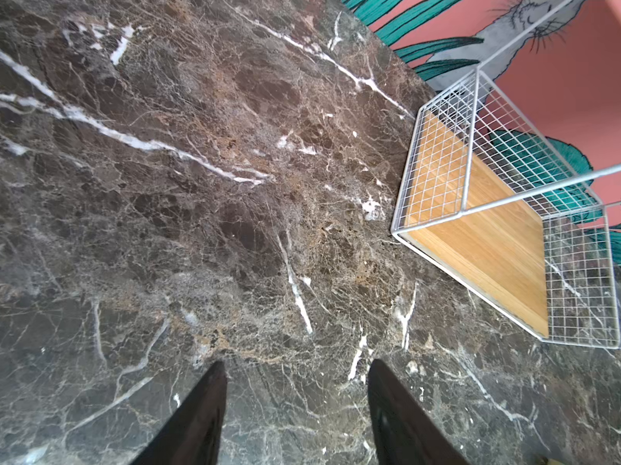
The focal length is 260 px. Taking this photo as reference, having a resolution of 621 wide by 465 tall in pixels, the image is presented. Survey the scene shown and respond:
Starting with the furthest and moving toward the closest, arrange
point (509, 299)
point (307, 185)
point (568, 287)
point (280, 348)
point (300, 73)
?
1. point (568, 287)
2. point (509, 299)
3. point (300, 73)
4. point (307, 185)
5. point (280, 348)

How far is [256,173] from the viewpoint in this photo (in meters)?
0.237

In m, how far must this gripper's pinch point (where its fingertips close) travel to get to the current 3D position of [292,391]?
0.139

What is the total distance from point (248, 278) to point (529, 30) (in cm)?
47.1

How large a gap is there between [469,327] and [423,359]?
9.1 centimetres

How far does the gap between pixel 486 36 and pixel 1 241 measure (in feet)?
1.824

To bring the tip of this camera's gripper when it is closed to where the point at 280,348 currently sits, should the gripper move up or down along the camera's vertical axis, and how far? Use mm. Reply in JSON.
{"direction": "down", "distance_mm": 41}

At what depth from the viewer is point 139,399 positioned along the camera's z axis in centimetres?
16.4

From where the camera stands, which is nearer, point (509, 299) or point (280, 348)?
point (280, 348)

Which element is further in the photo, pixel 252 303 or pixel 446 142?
pixel 446 142

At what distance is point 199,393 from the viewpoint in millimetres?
75

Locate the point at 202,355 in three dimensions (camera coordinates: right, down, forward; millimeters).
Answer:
(-78, 83, 187)

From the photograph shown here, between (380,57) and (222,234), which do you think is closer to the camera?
(222,234)

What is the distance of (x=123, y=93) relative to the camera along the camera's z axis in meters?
0.194

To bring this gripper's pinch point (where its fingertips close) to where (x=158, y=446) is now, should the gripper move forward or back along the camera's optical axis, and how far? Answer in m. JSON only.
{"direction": "back", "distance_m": 0.036}

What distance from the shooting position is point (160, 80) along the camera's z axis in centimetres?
21.0

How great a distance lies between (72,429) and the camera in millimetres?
146

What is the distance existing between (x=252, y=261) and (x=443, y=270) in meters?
0.236

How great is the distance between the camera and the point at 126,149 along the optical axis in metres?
0.187

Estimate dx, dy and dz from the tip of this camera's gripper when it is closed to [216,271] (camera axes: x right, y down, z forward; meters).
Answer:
(-0.068, -0.019, 0.107)

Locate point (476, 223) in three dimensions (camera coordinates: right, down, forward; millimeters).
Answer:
(223, -13, 368)

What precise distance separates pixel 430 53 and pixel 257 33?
289 mm

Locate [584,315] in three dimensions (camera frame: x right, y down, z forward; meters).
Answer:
(0.482, 0.136, 0.498)

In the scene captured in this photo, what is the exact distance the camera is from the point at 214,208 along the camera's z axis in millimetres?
211

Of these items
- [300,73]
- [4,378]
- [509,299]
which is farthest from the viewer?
[509,299]

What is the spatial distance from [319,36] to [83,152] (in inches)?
11.04

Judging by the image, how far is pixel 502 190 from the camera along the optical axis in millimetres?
424
